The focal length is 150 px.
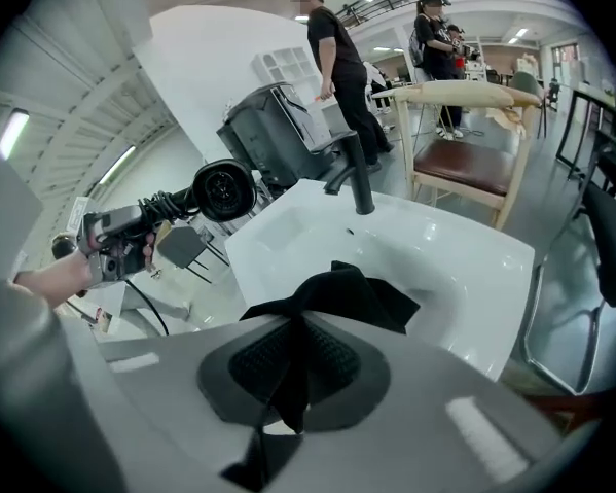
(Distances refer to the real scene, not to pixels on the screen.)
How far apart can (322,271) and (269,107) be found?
1.479 meters

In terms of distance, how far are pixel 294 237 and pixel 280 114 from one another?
4.328ft

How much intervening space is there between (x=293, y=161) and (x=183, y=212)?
146.6 centimetres

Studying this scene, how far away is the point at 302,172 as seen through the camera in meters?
1.522

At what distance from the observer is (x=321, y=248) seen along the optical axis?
50.4 cm

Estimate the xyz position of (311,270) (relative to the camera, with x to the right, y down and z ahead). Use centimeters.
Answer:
(0.9, 7.2, 47.0)

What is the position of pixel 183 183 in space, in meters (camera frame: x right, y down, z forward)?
(-3.162, -1.563, 3.093)

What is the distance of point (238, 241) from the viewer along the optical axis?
1.712 ft

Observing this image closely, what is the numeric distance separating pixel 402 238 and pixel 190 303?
241.8cm

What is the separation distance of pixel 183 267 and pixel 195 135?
147.3 centimetres

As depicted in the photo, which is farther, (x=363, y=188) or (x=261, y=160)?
(x=261, y=160)

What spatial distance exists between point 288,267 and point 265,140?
4.345ft

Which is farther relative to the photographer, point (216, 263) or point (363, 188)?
point (216, 263)

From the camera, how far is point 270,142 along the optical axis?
1.241 metres

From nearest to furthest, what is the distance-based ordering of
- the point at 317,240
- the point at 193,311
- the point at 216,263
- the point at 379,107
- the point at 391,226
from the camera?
the point at 391,226
the point at 317,240
the point at 193,311
the point at 216,263
the point at 379,107

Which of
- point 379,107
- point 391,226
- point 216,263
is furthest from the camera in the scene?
point 379,107

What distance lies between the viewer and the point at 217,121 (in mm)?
1301

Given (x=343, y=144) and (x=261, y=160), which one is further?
(x=261, y=160)

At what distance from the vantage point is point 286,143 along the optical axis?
129.9 cm

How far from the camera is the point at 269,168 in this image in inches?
57.35

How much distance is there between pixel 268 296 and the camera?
327 millimetres

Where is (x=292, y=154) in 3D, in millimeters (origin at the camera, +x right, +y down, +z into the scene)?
(-146, -902, 1382)

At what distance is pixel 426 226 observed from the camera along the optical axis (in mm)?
263
